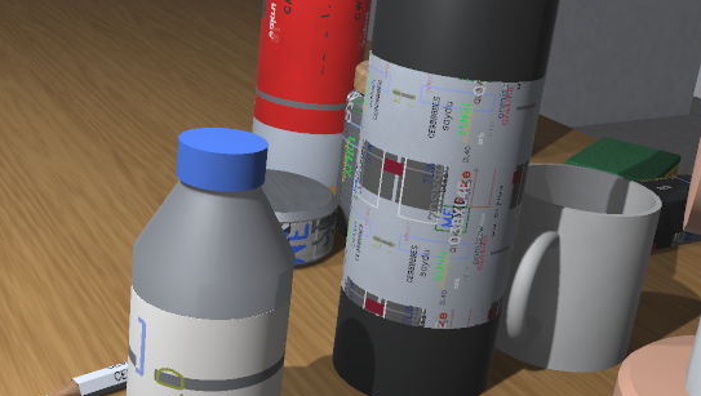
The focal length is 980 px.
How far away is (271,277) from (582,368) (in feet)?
0.717

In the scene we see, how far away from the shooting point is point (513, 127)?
40.2 cm

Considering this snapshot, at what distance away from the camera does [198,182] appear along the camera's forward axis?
32.3 cm

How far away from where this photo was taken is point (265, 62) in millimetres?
690

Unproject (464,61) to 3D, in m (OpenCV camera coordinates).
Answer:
(0.045, -0.054, 0.385)

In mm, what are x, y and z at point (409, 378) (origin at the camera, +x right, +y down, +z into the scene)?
(26, 80, 432)

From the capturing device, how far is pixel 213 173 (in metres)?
0.321

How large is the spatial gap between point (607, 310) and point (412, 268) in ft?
0.391

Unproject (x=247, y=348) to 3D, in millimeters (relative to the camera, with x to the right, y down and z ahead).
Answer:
(-35, 51, 333)

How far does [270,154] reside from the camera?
27.63 inches

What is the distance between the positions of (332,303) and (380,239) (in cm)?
11.7

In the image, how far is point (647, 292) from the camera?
594mm

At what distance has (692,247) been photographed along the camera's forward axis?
68.0 cm

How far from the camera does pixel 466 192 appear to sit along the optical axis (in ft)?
1.325

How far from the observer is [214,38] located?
1183mm
